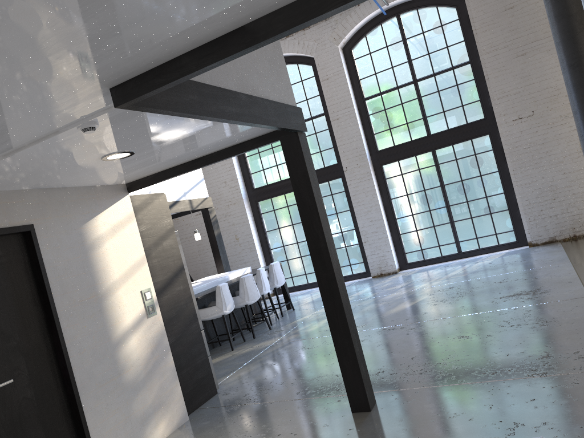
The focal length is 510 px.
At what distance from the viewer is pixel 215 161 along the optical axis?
14.1 feet

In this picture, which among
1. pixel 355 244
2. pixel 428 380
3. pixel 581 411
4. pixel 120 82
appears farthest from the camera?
pixel 355 244

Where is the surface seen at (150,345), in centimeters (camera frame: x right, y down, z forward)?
(-126, 106, 452)

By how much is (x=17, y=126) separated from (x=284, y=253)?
9.40 metres

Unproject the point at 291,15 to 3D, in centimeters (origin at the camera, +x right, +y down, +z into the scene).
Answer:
(0, -74, 177)

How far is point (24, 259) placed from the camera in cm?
368

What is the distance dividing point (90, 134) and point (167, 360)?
258cm

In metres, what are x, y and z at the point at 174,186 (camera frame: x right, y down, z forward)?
(-2.01, -0.69, 8.67)

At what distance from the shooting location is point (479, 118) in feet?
31.4

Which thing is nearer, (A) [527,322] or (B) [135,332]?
(B) [135,332]

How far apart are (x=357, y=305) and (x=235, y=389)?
3.21 meters

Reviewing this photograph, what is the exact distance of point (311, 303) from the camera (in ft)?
30.8

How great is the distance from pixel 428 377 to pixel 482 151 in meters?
6.53

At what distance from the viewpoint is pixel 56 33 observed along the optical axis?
1.55 meters

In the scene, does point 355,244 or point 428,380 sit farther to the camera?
point 355,244

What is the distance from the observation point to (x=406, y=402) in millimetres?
3835

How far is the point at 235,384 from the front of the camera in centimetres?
549

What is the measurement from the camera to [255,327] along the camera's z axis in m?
7.66

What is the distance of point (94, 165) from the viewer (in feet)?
11.7

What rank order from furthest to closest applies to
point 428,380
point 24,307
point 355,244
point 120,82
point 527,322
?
point 355,244 > point 527,322 > point 428,380 > point 24,307 > point 120,82

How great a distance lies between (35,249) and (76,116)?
1725mm

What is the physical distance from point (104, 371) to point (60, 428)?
0.51 m

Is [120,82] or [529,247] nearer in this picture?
[120,82]
